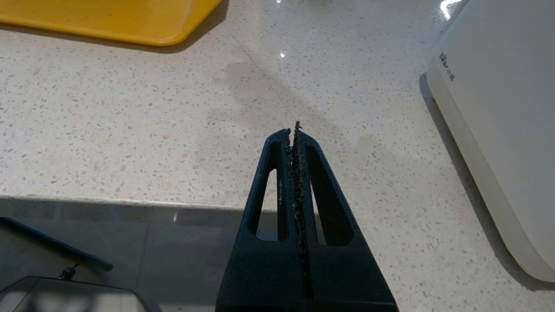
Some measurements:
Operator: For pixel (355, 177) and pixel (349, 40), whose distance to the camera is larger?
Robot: Pixel (349, 40).
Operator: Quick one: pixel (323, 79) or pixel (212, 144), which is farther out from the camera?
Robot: Pixel (323, 79).
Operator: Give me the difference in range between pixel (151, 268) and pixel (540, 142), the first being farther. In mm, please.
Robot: 753 millimetres.
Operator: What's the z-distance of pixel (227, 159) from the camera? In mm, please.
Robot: 280 millimetres.
